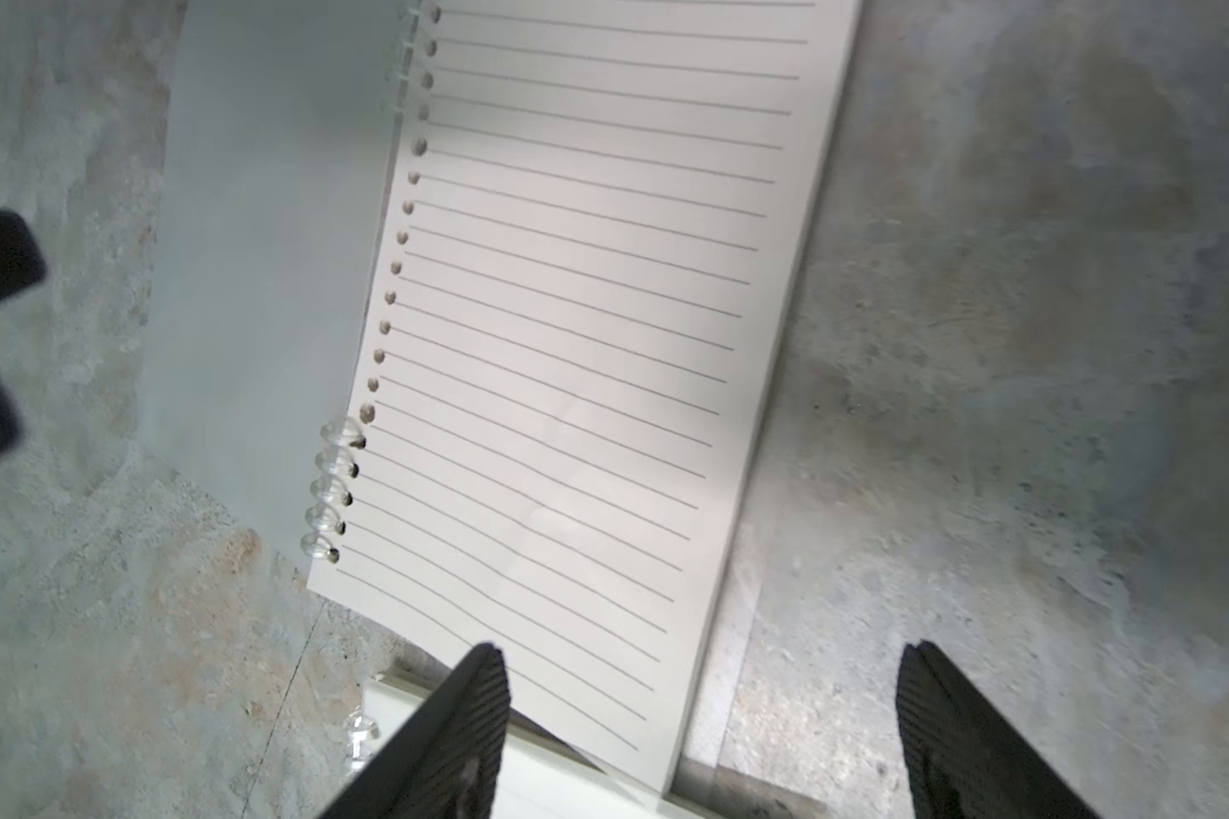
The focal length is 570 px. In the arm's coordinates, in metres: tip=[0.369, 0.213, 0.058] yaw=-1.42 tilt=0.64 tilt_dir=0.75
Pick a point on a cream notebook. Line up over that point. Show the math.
Cream notebook: pixel (624, 80)
Going straight down, the gripper lands at: (778, 575)
Gap right in the picture: about -0.044 m
Gap up in the picture: about 0.129 m
Picture right, in the arm's axes = (cos(yaw), sin(yaw)) = (cos(-1.42), sin(-1.42)) = (0.150, -0.989)
Picture up, in the arm's axes = (-sin(yaw), cos(yaw)) = (0.989, 0.150)
Move = gap right * picture right + gap up * picture up = -0.044 * (0.150, -0.989) + 0.129 * (0.989, 0.150) = (0.121, 0.063) m
New position = tip + move = (0.369, 0.213) + (0.121, 0.063) = (0.490, 0.276) m
Distance to move = sqrt(0.121^2 + 0.063^2) = 0.136 m
Lined up to begin with (within 0.02 m)? 0.136 >= 0.02, so no
